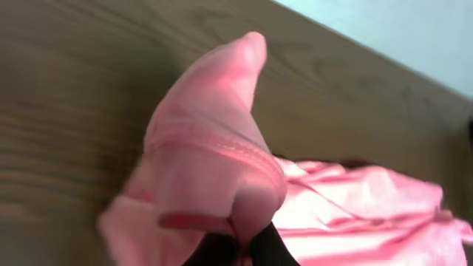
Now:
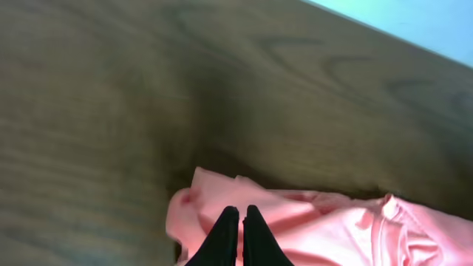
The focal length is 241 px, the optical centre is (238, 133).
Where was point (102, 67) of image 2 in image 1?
[148, 64]
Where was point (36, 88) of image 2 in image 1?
[97, 82]
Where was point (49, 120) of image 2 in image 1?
[113, 110]
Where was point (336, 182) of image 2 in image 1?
[332, 156]
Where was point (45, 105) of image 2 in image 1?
[107, 97]
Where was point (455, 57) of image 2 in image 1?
[399, 60]
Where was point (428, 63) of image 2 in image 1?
[382, 65]
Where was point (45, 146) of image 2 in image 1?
[114, 132]
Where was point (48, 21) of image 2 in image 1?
[96, 22]
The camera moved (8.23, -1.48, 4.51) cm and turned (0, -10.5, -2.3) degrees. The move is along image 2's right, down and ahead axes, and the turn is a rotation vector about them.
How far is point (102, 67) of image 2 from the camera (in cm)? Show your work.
In image 1: (148, 64)
Lens distortion: small
With the camera's turn undone = (148, 64) rotated by (0, 10.5, 2.3) degrees = (198, 65)
Disparity in x = 198 - 102 = 96 px
Pixels from centre = 198 - 238 = -40 px
Depth = (focal length × move right - pixels from centre × move ahead) / disparity = (241 × 8.23 - (-40) × 4.51) / 96 = (1983.43 - (-180.4)) / 96 = 2163.83 / 96 = 22.5 cm
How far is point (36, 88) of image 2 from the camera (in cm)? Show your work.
In image 1: (97, 82)
Lens distortion: small
With the camera's turn undone = (97, 82) rotated by (0, 10.5, 2.3) degrees = (153, 82)
Disparity in x = 153 - 36 = 117 px
Pixels from centre = 153 - 238 = -85 px
Depth = (focal length × move right - pixels from centre × move ahead) / disparity = (241 × 8.23 - (-85) × 4.51) / 117 = (1983.43 - (-383.35)) / 117 = 2366.78 / 117 = 20.2 cm
